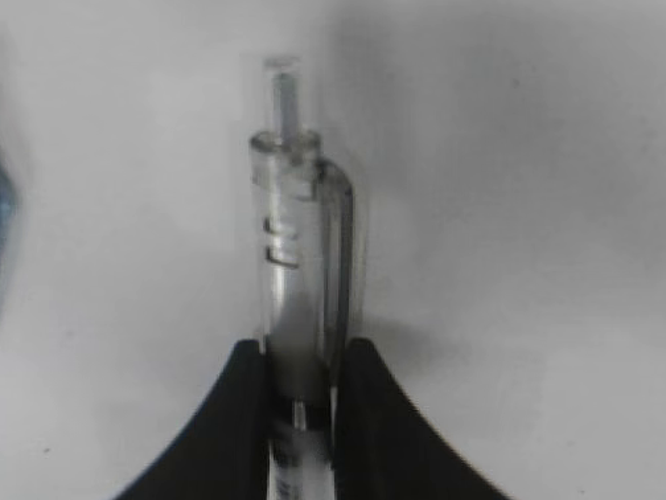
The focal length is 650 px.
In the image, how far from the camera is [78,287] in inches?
4.73

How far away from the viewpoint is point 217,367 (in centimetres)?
12.8

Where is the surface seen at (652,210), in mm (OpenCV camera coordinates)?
(53, -7, 110)

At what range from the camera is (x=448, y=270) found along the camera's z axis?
11.6 cm

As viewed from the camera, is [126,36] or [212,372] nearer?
[126,36]

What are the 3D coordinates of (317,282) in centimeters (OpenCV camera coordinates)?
(-0.3, 0.5, 10.7)

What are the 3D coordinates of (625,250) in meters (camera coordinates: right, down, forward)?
(0.050, 0.000, 0.114)

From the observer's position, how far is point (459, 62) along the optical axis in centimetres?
10.0

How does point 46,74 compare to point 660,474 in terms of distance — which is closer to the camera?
point 46,74

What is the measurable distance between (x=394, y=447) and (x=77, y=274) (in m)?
0.07

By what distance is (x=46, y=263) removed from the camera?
0.386ft

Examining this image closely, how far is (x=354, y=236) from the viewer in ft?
0.37

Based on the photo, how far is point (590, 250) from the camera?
11.4 cm

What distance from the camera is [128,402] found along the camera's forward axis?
0.13 m

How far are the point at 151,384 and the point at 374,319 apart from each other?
0.05 m

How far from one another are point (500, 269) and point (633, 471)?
0.06m

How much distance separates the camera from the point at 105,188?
0.364ft

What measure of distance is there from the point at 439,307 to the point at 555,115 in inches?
1.53

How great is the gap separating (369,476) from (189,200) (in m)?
0.06

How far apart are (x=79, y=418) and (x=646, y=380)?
112 mm
